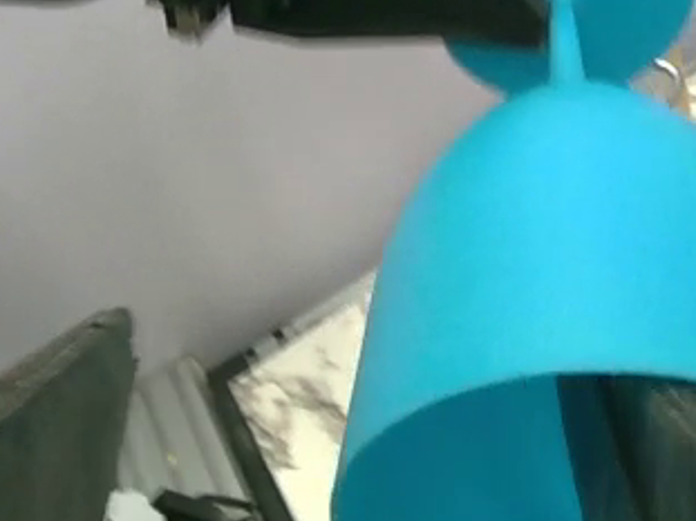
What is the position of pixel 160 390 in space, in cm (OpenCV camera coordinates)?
(-16.7, 11.5, 79.7)

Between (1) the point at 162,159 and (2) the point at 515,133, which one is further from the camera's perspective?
(1) the point at 162,159

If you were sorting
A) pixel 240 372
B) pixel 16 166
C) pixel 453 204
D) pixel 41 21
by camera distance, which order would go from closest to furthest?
1. pixel 453 204
2. pixel 41 21
3. pixel 16 166
4. pixel 240 372

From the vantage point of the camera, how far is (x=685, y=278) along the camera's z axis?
0.388 ft

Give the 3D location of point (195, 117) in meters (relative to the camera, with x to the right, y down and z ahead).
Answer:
(-0.117, -0.111, 0.682)

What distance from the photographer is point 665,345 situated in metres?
0.108

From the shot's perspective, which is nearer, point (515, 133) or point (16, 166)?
point (515, 133)

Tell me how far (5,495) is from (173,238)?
2.107ft

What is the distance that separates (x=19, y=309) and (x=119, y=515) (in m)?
0.288

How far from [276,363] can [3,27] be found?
13.54 inches

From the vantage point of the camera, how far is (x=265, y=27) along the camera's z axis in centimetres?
23.8

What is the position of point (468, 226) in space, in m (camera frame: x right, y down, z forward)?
(0.019, -0.005, 0.140)

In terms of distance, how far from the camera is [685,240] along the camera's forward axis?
124mm

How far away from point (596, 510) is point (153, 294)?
0.651 meters

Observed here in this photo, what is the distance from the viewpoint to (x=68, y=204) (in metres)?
0.679

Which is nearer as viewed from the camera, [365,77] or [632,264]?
[632,264]

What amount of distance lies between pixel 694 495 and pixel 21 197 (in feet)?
2.094

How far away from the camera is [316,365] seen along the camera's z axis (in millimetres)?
744

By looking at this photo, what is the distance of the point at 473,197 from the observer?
0.147 m

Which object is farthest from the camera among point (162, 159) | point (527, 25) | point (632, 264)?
point (162, 159)

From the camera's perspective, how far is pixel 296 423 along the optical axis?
27.96 inches

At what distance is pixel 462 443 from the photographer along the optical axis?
15.8 centimetres

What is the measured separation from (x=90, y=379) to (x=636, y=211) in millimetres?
84
